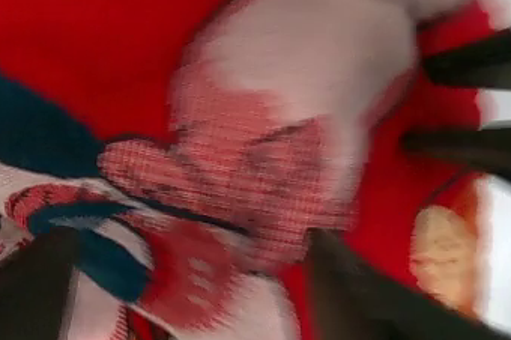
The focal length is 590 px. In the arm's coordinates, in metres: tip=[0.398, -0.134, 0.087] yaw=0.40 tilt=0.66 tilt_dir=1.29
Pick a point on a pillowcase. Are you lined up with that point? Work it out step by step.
Pillowcase: at (221, 152)
Where the gripper would land if lowered vertically: (156, 206)
Error right in the image ≈ 0.017 m
Error up in the image ≈ 0.015 m
Image right, in the arm's axes = (cos(yaw), sin(yaw)) = (cos(0.40), sin(0.40)) = (0.921, 0.389)
Image up, in the arm's axes = (-sin(yaw), cos(yaw)) = (-0.389, 0.921)
Move = error right * image right + error up * image up = 0.017 * (0.921, 0.389) + 0.015 * (-0.389, 0.921) = (0.010, 0.020) m
New position = tip + move = (0.398, -0.134) + (0.010, 0.020) = (0.408, -0.114) m
Distance to move = sqrt(0.010^2 + 0.020^2) = 0.022 m
Lined up (within 0.02 m)? 0.022 >= 0.02, so no
